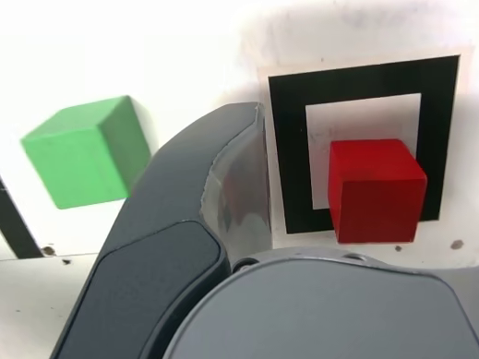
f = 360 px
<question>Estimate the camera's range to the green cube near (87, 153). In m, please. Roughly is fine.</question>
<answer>0.16</answer>
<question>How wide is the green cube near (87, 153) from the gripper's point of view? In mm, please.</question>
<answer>54</answer>
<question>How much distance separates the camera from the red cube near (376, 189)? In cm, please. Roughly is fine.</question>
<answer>17</answer>
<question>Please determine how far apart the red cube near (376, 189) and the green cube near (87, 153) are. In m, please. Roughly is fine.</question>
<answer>0.13</answer>
